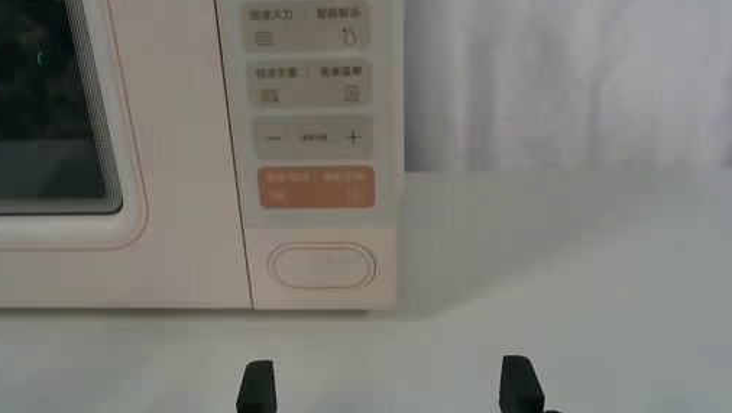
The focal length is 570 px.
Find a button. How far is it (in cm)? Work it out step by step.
Pixel: (298, 265)
Opposite edges: (269, 266), (375, 266)
Span in pixels = 375 - 269 = 106 px
Real span ≈ 5.7 cm
Distance = focal length × real span / span in pixels = 570 × 5.7 / 106 = 30.7 cm
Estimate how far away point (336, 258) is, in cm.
30.3
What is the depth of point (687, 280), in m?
0.361
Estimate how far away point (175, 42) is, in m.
0.261
